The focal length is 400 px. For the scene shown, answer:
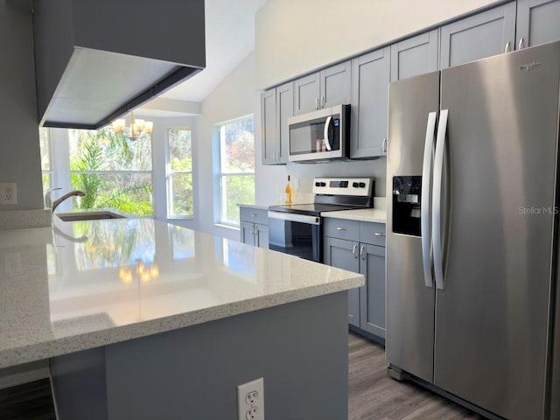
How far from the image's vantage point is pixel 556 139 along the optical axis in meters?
1.57

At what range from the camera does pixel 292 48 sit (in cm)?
372

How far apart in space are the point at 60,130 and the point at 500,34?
213 inches

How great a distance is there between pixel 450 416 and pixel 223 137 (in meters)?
4.98

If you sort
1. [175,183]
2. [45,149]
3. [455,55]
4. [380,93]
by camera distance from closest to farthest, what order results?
[455,55]
[380,93]
[45,149]
[175,183]

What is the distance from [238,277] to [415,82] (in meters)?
1.59

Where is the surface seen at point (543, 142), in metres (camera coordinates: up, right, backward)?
(0.27, 1.06, -1.60)

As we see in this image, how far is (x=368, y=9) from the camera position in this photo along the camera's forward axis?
2924 mm

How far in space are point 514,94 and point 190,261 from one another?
150cm

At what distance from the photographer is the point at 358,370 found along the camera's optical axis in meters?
2.45

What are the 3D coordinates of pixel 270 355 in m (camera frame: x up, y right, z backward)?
(-0.35, -0.02, -0.96)

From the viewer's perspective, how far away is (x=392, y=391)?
7.23 ft

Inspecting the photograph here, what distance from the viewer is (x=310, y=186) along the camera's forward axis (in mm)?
4160

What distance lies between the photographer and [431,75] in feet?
6.56

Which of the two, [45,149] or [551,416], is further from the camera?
[45,149]

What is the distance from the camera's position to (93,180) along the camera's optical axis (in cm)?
601

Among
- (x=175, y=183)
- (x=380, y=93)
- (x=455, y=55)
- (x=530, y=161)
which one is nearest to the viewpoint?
(x=530, y=161)

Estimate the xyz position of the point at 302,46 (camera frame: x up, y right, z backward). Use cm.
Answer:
(148, 20, -361)

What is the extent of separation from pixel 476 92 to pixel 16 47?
2323 mm

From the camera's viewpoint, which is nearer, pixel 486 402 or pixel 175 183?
pixel 486 402

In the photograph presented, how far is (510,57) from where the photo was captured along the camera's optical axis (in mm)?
1688

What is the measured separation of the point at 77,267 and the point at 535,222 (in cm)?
172

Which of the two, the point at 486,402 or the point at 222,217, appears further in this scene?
the point at 222,217
